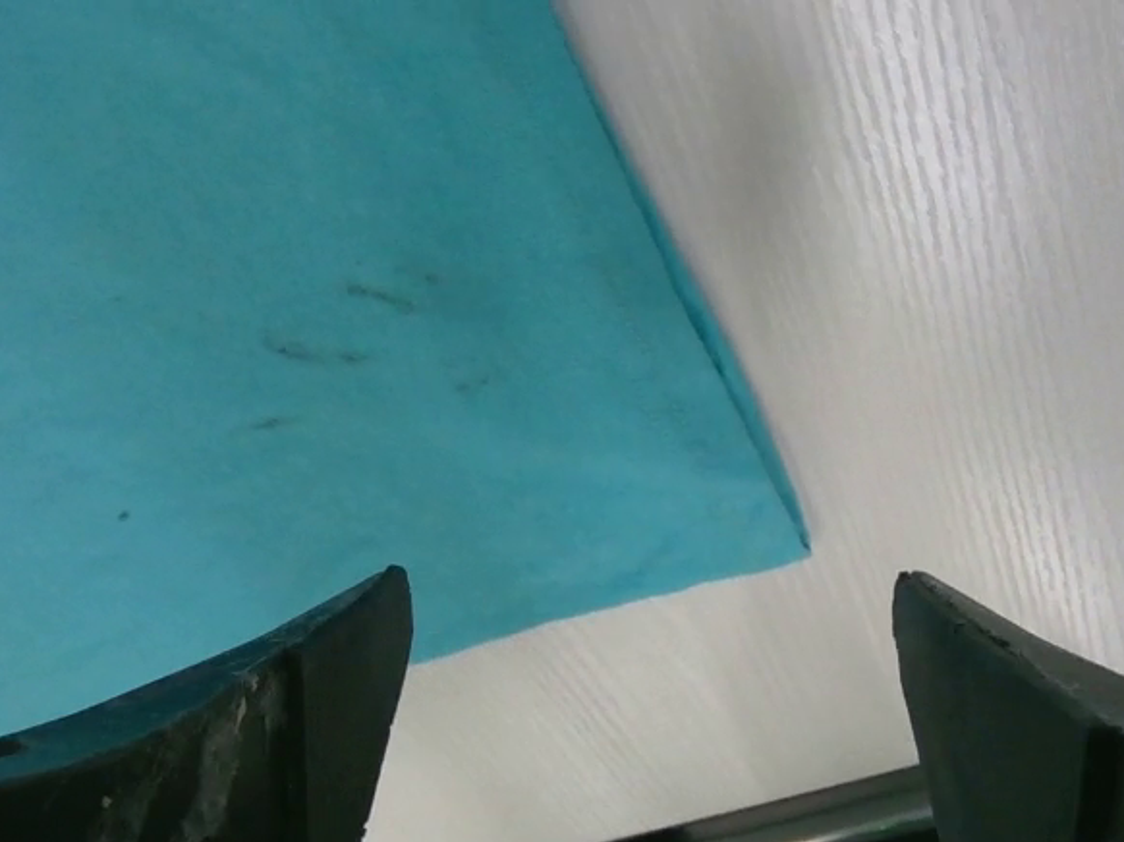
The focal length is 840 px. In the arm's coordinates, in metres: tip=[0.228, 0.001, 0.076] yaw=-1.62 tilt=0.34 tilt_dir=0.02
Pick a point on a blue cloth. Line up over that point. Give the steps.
Blue cloth: pixel (282, 336)
Where the gripper would land: (661, 417)
Gap right in the image ≈ -0.088 m
Gap up in the image ≈ 0.020 m
Image right, in the arm's axes = (cos(yaw), sin(yaw)) = (cos(-1.62), sin(-1.62)) = (-0.049, -0.999)
Image up, in the arm's axes = (-sin(yaw), cos(yaw)) = (0.999, -0.049)
Move = gap right * image right + gap up * image up = -0.088 * (-0.049, -0.999) + 0.020 * (0.999, -0.049) = (0.024, 0.087) m
Target = tip + move = (0.228, 0.001) + (0.024, 0.087) = (0.252, 0.088) m
Distance to move = sqrt(0.024^2 + 0.087^2) = 0.090 m
Lined up before moving (within 0.02 m)? 0.090 >= 0.02, so no
